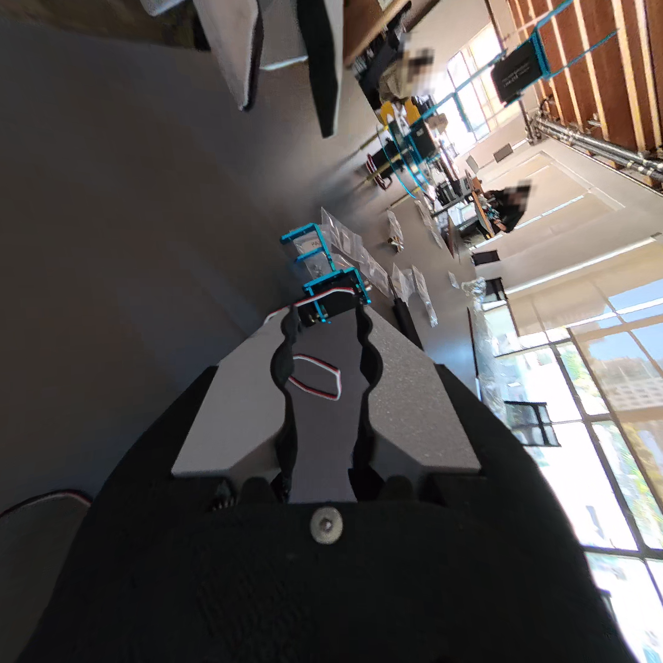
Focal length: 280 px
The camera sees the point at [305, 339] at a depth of 201 mm.
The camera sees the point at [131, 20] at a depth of 1173 mm.
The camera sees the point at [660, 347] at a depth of 3063 mm.
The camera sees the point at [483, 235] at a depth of 4091 mm.
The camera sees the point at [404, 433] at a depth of 71 mm.
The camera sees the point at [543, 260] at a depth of 4785 mm.
